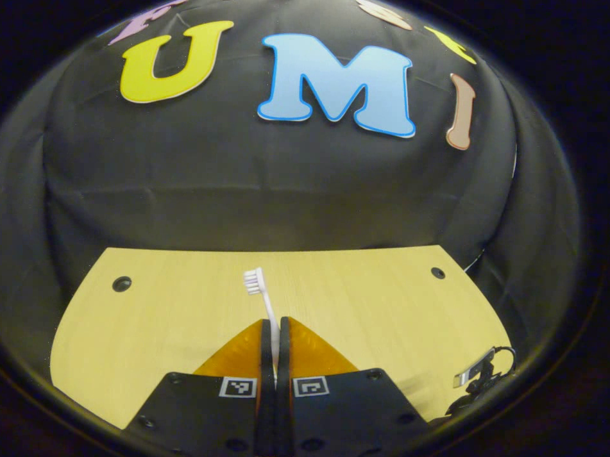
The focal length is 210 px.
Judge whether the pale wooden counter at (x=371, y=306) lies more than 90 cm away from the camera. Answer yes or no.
no

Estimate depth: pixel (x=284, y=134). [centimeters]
about 36.9 cm

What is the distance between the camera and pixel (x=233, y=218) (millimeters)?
about 486 mm

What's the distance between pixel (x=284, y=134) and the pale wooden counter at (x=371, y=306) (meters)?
about 0.449 m

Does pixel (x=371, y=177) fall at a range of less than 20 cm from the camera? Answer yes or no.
no

